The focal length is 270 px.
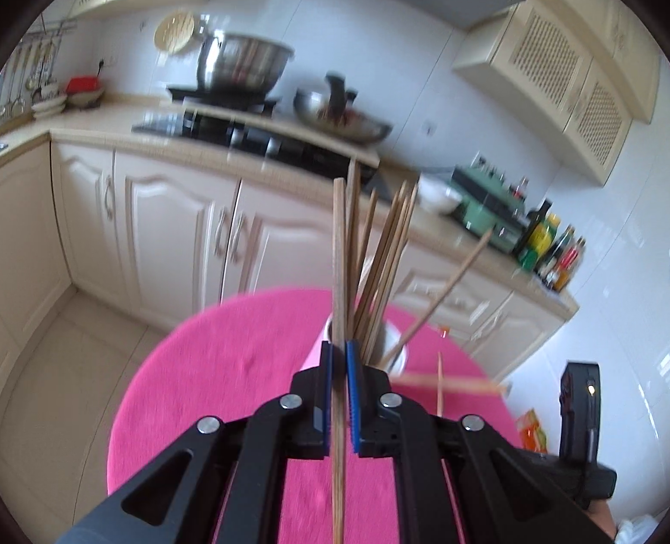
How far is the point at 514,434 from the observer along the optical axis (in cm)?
31.7

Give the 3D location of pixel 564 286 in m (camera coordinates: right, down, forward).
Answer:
(0.960, 0.047, 0.803)

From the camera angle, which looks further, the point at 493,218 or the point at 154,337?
the point at 154,337

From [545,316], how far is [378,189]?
30.25 inches

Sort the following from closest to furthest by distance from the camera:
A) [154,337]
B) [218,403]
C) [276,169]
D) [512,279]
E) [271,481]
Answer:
[271,481] < [218,403] < [276,169] < [512,279] < [154,337]

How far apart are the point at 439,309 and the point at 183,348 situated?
68.0cm

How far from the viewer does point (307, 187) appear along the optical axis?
1.769ft

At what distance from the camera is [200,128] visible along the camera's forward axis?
2.075 feet

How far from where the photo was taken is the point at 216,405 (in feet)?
0.741

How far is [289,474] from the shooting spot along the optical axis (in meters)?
0.198

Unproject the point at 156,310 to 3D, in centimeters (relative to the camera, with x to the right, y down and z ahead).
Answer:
(-66.9, 13.8, 82.4)

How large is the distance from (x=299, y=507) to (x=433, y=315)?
0.672 m

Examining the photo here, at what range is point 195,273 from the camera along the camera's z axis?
2.320 feet

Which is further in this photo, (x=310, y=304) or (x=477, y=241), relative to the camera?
(x=477, y=241)

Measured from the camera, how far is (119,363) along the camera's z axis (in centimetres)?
74.4

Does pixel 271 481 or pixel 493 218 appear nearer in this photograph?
pixel 271 481

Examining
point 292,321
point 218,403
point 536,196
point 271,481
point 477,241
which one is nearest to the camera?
point 271,481

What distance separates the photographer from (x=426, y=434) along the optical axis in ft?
0.198

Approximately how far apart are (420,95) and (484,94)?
0.300 metres

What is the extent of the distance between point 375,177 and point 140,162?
2.251 ft

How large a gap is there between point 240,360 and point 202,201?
1.481 feet

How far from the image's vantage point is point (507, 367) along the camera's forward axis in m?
0.951

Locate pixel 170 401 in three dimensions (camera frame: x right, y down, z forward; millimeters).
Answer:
(-166, 128, 206)
